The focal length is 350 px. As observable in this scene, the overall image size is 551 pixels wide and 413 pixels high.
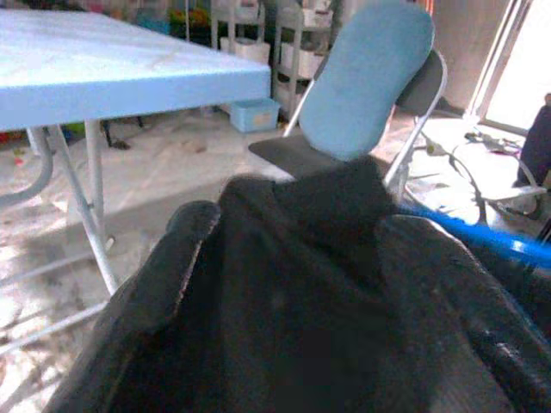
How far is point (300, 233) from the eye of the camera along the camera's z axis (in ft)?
0.358

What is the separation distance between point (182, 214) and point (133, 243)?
3.952 ft

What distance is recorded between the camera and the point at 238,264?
95 mm

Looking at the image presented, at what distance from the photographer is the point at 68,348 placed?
0.862m

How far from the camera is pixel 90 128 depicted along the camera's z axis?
677 mm

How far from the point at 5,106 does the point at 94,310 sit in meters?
0.662

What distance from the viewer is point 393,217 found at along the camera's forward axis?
0.094 meters

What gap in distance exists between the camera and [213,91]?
458 millimetres

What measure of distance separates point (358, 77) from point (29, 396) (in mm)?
1100

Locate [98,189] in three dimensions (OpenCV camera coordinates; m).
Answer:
(-0.412, -0.037, 0.796)

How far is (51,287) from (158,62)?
853mm

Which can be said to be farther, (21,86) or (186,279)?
(21,86)

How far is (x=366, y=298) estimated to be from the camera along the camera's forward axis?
0.315 ft

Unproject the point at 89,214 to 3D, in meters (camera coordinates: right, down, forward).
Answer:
(-0.441, 0.020, 0.812)

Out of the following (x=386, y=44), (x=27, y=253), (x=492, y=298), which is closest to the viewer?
(x=492, y=298)

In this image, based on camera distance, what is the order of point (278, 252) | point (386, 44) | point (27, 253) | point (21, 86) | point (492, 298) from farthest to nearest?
point (27, 253) > point (386, 44) > point (21, 86) > point (278, 252) > point (492, 298)

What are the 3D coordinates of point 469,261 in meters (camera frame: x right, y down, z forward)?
(0.040, 0.012, 0.072)

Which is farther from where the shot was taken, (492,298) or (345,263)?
(345,263)

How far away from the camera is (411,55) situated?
865 mm

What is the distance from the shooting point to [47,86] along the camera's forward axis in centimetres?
33.3

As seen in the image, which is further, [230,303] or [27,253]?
[27,253]

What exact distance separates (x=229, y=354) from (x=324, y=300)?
0.103 ft

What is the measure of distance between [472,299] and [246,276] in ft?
0.177
